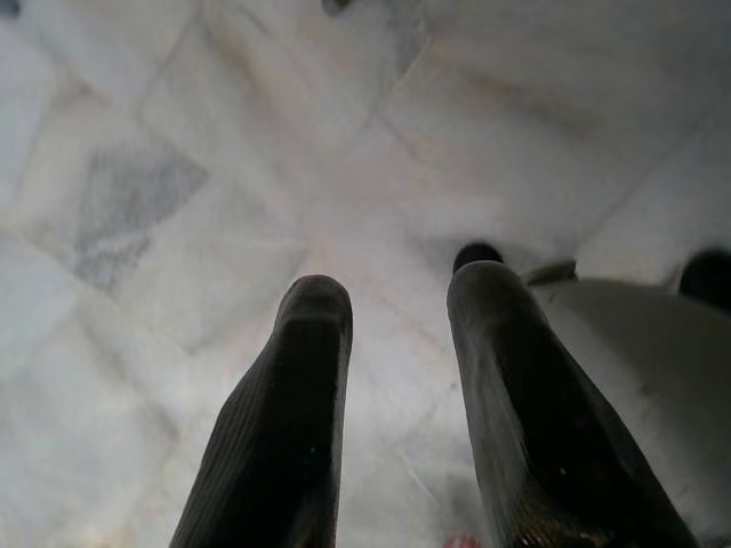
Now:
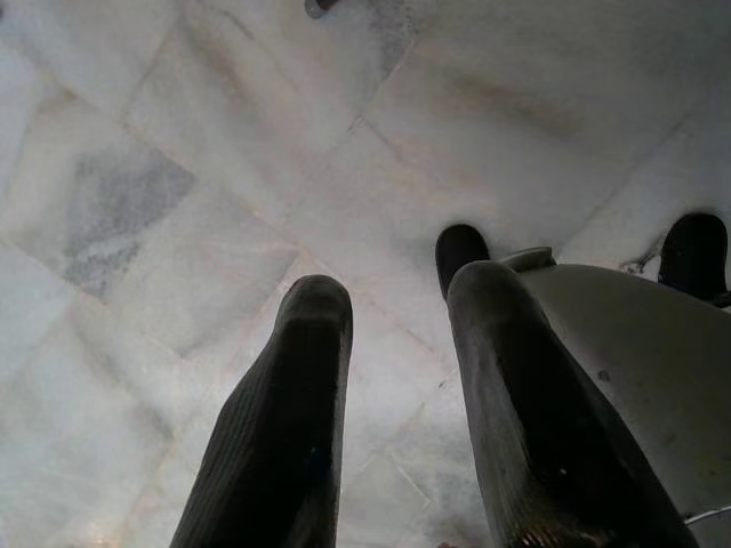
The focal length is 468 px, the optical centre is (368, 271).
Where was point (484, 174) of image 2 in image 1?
[499, 172]
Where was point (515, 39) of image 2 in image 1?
[531, 38]
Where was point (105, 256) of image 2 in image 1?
[115, 251]
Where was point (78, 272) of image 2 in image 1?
[87, 267]
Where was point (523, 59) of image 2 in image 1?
[539, 59]
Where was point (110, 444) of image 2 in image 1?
[114, 443]
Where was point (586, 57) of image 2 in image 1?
[601, 57]
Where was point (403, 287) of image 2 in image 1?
[416, 285]
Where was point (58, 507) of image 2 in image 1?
[59, 508]
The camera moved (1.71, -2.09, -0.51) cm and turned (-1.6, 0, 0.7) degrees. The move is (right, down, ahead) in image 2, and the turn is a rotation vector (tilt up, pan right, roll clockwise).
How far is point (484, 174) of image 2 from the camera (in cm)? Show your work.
In image 1: (499, 172)
Lens distortion: small
With the camera's turn undone = (499, 172) rotated by (1.6, 0, -0.7) degrees = (499, 157)
Shift in y = 157 - 174 = -17 px
Pixels from centre = 157 - 271 = -114 px
Depth = (focal length · move down - pixels from centre · move ahead) / shift = (468 · (-2.09) - (-114) · (-0.51)) / (-17) = (-978.12 - 58.14) / (-17) = -1036.26 / (-17) = 61.0 cm
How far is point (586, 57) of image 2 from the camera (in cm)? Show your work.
In image 1: (601, 57)
Lens distortion: small
With the camera's turn undone = (601, 57) rotated by (1.6, 0, -0.7) degrees = (601, 38)
Shift in y = 38 - 57 = -19 px
Pixels from centre = 38 - 271 = -233 px
Depth = (focal length · move down - pixels from centre · move ahead) / shift = (468 · (-2.09) - (-233) · (-0.51)) / (-19) = (-978.12 - 118.83) / (-19) = -1096.95 / (-19) = 57.7 cm
